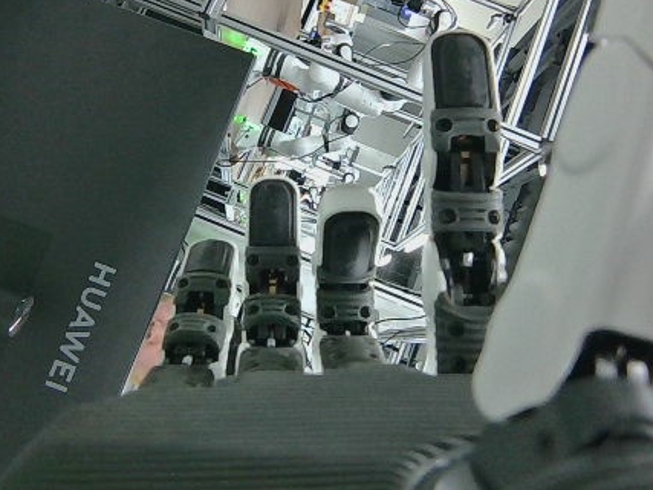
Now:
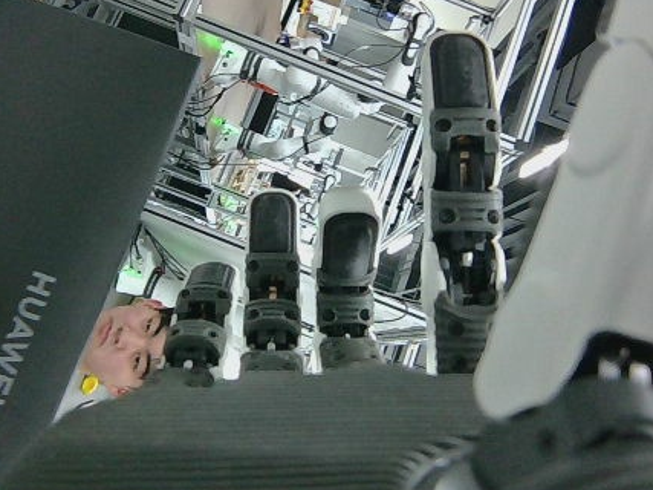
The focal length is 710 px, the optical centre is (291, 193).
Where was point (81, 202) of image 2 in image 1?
[139, 195]
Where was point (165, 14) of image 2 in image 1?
[191, 12]
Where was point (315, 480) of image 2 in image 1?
on the gripper
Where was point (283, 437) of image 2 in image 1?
on the gripper
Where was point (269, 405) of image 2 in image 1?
on the gripper
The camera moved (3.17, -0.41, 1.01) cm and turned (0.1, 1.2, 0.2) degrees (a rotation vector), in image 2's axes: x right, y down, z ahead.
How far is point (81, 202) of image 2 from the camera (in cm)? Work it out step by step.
Same point in image 1: (139, 195)
Lens distortion: small
Corrected for the turn = (139, 195) rotated by (-0.1, -1.2, -0.2) degrees = (123, 197)
Disparity in x = 123 - 81 = 42 px
Pixels from centre = 123 - 291 = -168 px
Depth = (focal length × move right - pixels from centre × move ahead) / disparity = (710 × 3.17 - (-168) × 1.01) / 42 = (2250.7 - (-169.68)) / 42 = 2420.38 / 42 = 57.6 cm
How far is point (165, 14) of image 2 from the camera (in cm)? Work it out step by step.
Same point in image 1: (191, 12)
Lens distortion: small
Corrected for the turn = (191, 12) rotated by (-0.1, -1.2, -0.2) degrees = (175, 13)
Disparity in x = 175 - 165 = 10 px
Pixels from centre = 175 - 291 = -116 px
Depth = (focal length × move right - pixels from centre × move ahead) / disparity = (710 × 3.17 - (-116) × 1.01) / 10 = (2250.7 - (-117.16)) / 10 = 2367.86 / 10 = 236.8 cm
